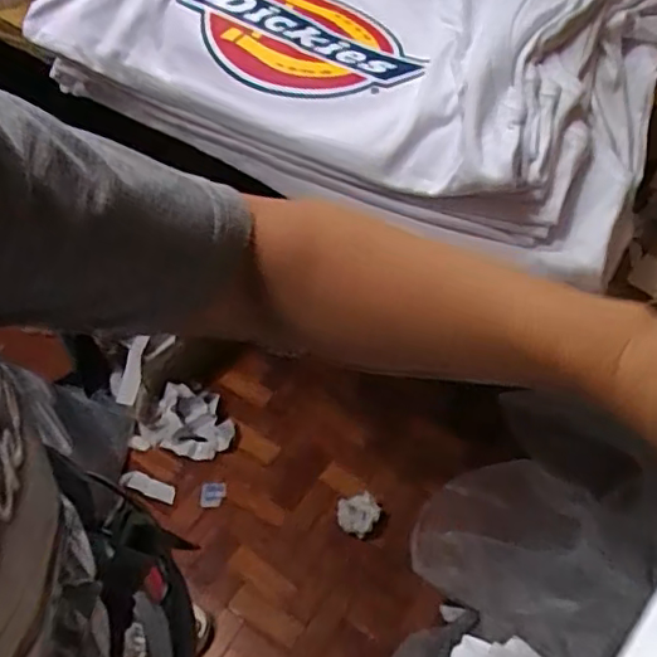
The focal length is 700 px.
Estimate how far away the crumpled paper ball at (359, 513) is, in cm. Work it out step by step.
Edges: (362, 492), (362, 539)
True size: about 8.6 cm
Apparent size = 539 - 492 = 47 px
Depth = focal length * true size / apparent size = 700 * 8.6 / 47 = 128.1 cm
